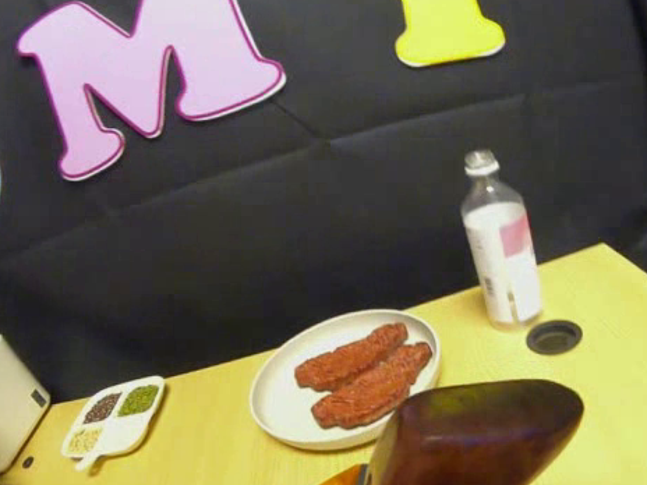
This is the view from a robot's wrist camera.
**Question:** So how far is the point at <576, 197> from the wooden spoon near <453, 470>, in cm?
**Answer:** 69.1

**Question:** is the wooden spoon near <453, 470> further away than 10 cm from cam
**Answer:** No.

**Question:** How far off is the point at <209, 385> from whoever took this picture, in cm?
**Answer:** 53.1

